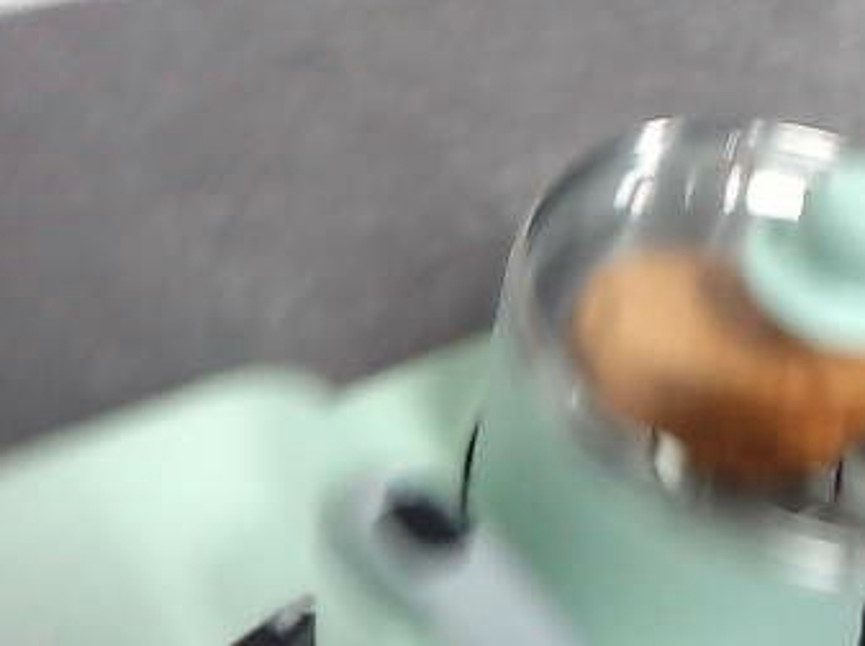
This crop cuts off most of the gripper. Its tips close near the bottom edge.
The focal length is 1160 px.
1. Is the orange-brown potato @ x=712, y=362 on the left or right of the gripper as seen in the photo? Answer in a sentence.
With the gripper as reference, the orange-brown potato @ x=712, y=362 sits to the right.
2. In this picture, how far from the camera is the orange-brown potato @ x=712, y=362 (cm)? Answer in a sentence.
The estimated depth of the orange-brown potato @ x=712, y=362 from the camera is 30.2 cm.
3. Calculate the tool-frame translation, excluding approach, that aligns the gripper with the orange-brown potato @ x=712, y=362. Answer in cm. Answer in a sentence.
Aligning the claw with the orange-brown potato @ x=712, y=362 in the end effector's frame takes 3.0 cm right and 3.6 cm down.
